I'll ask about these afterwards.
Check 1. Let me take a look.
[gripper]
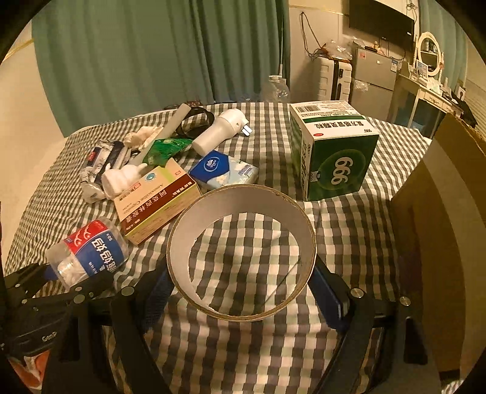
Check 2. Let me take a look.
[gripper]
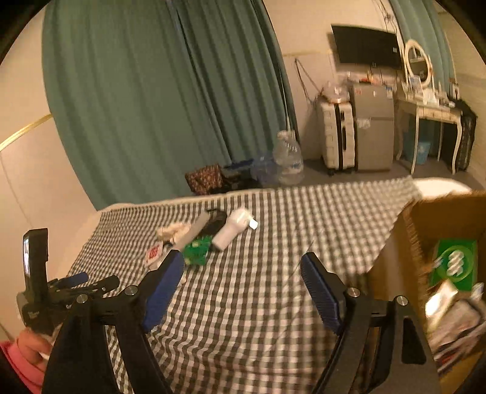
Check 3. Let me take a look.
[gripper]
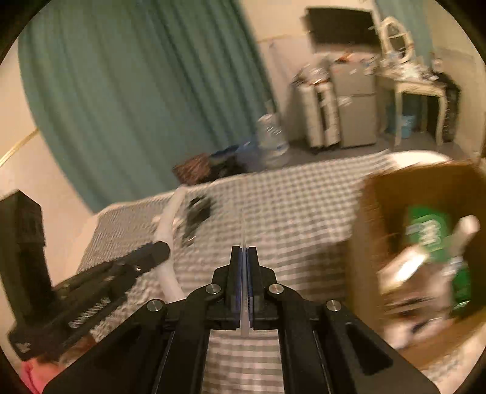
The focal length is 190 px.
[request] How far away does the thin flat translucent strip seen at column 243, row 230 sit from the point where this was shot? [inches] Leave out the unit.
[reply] 15.3
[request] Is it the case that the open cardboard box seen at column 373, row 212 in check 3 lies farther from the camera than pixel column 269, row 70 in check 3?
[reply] No.
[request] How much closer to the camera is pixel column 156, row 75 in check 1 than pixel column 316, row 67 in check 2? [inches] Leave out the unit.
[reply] 11.8
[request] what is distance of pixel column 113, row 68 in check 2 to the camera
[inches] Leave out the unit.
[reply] 30.0
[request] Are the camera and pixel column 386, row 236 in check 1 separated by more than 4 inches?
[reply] Yes.
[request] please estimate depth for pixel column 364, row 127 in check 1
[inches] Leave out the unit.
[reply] 5.7
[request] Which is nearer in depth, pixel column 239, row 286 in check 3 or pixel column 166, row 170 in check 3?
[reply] pixel column 239, row 286 in check 3
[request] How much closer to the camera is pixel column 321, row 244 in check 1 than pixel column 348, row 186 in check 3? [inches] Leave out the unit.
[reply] 7.9
